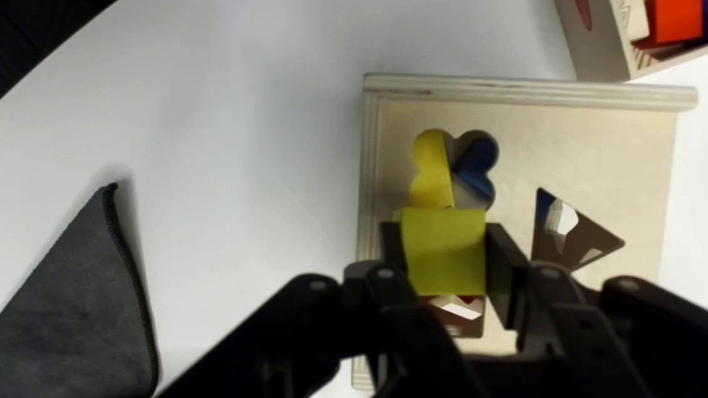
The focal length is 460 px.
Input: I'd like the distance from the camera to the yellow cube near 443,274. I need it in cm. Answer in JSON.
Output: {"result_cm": 16.0}
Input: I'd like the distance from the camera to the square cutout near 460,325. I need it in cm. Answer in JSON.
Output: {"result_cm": 22.1}
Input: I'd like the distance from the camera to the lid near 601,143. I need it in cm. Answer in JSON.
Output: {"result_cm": 19.8}
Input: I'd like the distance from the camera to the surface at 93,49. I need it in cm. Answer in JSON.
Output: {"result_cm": 32.4}
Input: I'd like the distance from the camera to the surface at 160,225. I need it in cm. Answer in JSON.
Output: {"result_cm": 34.0}
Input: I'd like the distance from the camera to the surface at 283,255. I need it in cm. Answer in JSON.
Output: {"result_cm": 34.4}
